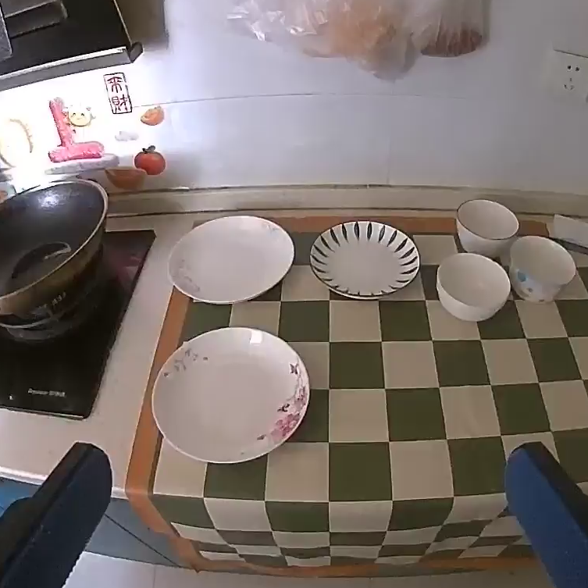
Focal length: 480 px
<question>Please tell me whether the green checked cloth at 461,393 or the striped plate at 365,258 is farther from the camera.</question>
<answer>The striped plate</answer>
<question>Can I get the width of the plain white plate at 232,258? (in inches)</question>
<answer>8.3 in</answer>
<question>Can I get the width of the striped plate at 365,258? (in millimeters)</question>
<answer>179 mm</answer>
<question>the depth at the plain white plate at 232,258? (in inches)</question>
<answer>31.7 in</answer>
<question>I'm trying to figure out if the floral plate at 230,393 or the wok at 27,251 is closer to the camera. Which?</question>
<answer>The floral plate</answer>
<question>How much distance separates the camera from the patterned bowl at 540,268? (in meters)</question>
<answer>0.724 m</answer>
